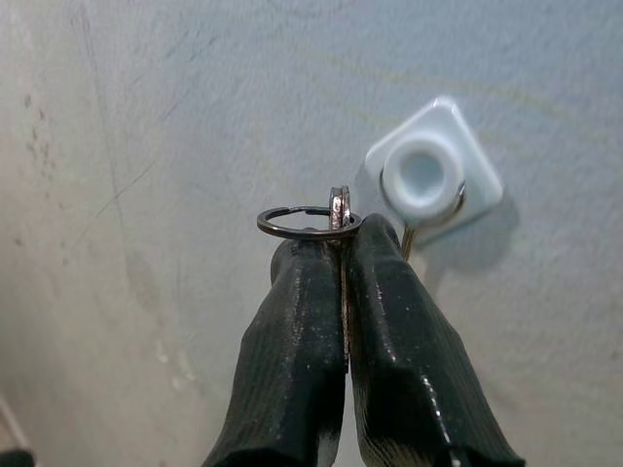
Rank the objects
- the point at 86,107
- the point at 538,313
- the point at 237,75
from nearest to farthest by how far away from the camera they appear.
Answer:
1. the point at 538,313
2. the point at 237,75
3. the point at 86,107

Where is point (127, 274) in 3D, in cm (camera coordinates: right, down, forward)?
(-16.2, 4.4, 34.6)

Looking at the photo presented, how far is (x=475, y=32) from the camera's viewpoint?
116mm

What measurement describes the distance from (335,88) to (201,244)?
14.6cm

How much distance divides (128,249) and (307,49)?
248 millimetres

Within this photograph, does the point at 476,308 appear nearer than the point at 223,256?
Yes

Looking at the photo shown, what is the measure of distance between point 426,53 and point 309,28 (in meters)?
0.053

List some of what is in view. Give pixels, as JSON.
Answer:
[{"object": "key ring", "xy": [307, 224]}]

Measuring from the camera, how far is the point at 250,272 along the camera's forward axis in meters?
0.225

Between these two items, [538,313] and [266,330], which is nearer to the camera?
[266,330]

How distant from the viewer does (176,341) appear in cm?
31.8

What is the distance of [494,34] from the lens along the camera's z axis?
11.3 centimetres

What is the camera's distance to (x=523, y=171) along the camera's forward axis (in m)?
0.116

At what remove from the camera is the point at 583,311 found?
0.377 ft

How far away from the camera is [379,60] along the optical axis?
5.49 inches

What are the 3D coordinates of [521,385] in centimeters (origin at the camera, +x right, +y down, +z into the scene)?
(7.2, 5.4, 13.1)

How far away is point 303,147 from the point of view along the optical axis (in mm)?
176

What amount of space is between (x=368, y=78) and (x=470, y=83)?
0.127ft
